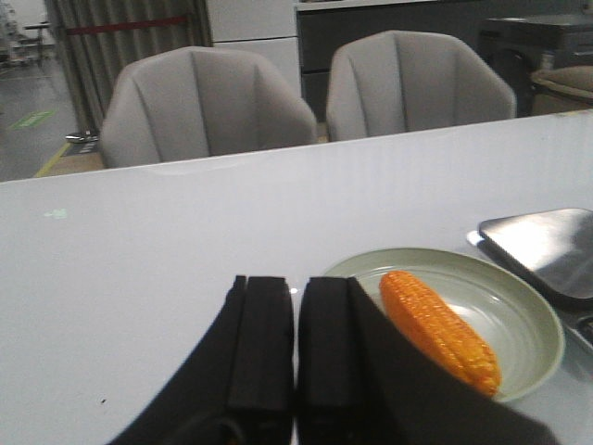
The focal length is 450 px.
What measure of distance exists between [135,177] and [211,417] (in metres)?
0.763

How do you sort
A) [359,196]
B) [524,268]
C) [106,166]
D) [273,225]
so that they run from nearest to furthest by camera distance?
1. [524,268]
2. [273,225]
3. [359,196]
4. [106,166]

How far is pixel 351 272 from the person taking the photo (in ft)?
1.468

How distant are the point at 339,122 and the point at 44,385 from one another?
86.8cm

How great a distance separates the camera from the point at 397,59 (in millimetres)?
1215

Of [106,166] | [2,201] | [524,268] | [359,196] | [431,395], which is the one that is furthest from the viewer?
[106,166]

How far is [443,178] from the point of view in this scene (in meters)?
0.702

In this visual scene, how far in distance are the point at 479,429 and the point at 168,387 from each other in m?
0.047

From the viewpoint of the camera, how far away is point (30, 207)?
68.3 centimetres

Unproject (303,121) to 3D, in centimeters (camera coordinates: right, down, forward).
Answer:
(1.4, -18.8, 106.5)

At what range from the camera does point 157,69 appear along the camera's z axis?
3.504 ft

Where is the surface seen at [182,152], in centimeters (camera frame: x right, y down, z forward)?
(-27.9, -11.9, 110.1)

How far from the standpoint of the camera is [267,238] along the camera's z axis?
1.836 feet

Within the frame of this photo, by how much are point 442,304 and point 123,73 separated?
96.1 cm

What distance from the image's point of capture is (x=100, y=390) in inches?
13.93

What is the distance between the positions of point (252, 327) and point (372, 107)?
3.766 ft

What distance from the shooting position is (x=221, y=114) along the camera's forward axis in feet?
3.676

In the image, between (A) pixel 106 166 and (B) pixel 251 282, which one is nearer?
(B) pixel 251 282

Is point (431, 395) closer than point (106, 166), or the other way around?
point (431, 395)

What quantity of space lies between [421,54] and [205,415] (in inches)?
49.42

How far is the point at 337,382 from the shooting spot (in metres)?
0.081

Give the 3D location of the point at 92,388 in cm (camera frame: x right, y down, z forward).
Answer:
(-15.9, 14.5, 35.6)

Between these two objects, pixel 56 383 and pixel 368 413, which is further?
pixel 56 383
